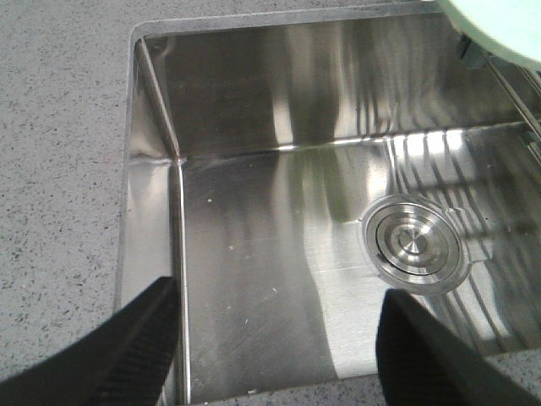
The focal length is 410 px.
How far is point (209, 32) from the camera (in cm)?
41.3
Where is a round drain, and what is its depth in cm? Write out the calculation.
Location: (412, 241)
Edge pixels: (408, 196), (417, 292)
Size in pixels = sqrt((417 - 408)**2 + (292 - 196)**2) = 96 px
Physical size ~ 12.5 cm
Distance = focal length * physical size / size in pixels = 410 * 12.5 / 96 = 53.4 cm
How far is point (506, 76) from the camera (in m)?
0.471
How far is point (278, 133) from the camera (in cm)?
54.9
